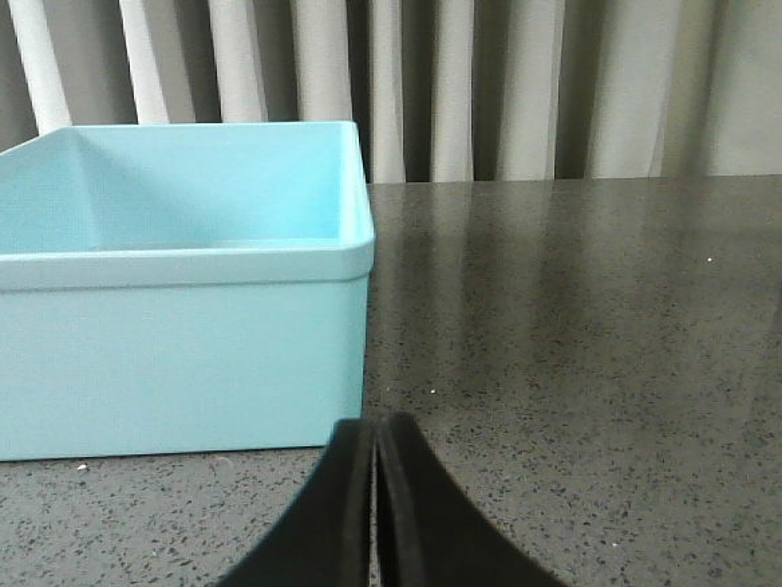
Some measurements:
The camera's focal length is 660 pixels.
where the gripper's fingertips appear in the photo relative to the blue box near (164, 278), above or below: below
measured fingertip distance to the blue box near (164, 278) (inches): 6.6
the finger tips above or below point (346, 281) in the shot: below
